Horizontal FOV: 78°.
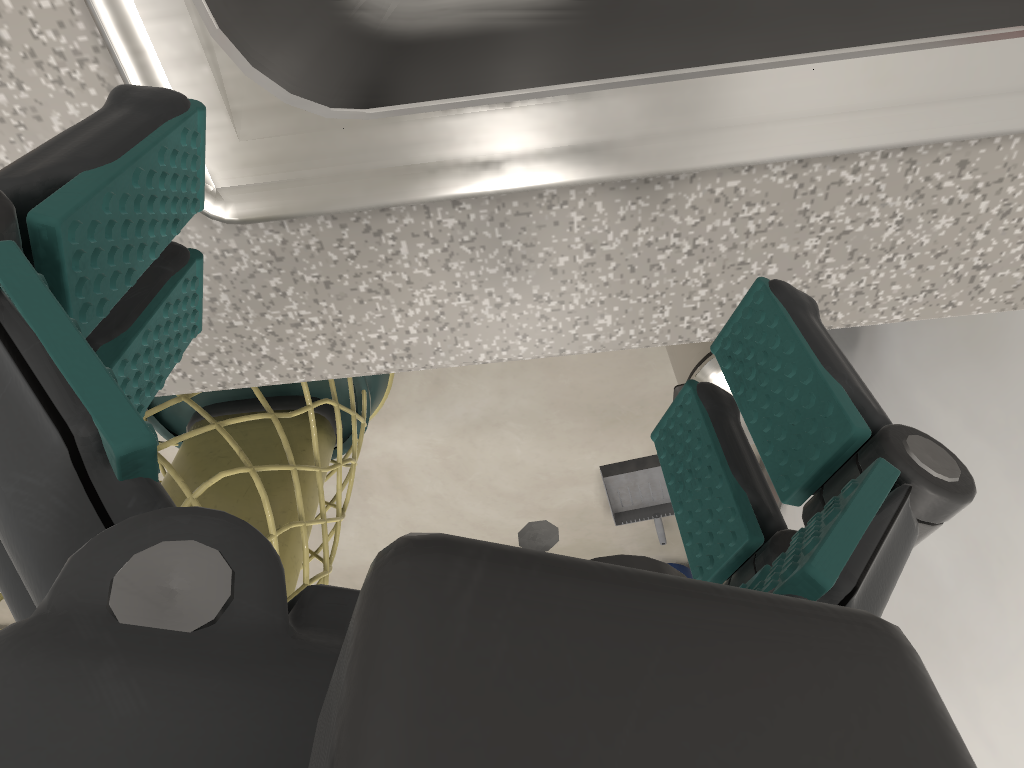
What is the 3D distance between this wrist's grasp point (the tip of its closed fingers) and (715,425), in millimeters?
60

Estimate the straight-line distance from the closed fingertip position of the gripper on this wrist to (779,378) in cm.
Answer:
6.3

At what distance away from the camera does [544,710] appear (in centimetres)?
2.5

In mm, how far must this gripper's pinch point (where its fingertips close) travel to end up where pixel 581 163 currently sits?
142

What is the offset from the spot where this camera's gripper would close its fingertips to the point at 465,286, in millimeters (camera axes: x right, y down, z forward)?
(-13, -28, 158)

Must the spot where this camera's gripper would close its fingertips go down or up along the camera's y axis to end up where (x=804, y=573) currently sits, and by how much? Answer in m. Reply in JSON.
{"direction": "down", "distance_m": 0.039}

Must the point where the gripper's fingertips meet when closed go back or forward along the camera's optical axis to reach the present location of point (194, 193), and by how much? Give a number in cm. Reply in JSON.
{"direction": "back", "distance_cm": 2.1}

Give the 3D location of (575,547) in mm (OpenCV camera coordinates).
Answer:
(200, 514, 1972)

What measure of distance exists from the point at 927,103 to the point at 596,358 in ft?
4.078

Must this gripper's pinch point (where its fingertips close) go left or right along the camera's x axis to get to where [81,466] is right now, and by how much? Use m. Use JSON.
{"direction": "left", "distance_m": 0.030}

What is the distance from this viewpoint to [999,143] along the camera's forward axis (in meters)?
0.253

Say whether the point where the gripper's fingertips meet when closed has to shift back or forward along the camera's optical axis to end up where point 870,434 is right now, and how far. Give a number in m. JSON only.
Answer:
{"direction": "back", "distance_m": 0.035}

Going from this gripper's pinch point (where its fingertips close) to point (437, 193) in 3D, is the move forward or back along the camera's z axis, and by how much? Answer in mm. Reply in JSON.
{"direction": "forward", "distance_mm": 124}

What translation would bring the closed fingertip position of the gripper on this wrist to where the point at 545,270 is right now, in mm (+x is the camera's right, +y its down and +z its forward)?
(24, -35, 153)

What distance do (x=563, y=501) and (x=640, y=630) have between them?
1.830 meters

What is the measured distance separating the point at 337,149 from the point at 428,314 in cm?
8.5

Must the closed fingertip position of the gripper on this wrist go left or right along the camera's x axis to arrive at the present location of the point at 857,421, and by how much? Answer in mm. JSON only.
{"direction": "right", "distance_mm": 64}

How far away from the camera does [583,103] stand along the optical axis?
238 mm

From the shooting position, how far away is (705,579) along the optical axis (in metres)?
0.127

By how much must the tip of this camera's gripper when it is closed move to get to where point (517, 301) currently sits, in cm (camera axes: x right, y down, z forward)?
(1.1, -2.2, 16.4)
